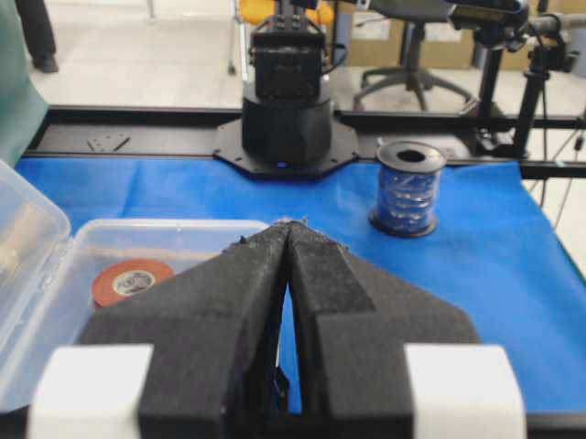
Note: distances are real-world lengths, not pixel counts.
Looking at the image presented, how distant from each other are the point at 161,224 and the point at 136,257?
3.5cm

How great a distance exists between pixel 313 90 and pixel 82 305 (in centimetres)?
38.5

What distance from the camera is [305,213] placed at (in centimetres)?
66.5

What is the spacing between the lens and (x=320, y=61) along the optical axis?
0.698 metres

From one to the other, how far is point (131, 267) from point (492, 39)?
520mm

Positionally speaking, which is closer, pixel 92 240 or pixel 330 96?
pixel 92 240

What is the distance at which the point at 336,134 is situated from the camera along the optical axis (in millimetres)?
812

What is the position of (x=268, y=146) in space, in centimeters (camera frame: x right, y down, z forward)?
(-1.8, -8.8, 73.8)

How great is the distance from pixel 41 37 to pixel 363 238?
2908 mm

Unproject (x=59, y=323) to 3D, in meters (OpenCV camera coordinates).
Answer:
(-0.170, 0.082, 0.443)

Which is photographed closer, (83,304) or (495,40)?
(83,304)

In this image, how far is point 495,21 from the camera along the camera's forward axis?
26.59 inches

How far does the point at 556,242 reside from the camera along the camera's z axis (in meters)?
0.616

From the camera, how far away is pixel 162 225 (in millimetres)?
490

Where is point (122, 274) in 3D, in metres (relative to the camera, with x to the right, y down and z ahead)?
(-0.121, 0.045, 0.440)

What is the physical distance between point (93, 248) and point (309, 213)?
0.258 m

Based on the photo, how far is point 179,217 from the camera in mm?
668

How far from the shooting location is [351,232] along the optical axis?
63.5cm

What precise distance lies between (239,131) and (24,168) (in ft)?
0.946

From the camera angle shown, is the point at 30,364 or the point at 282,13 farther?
the point at 282,13

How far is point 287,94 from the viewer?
0.715 meters
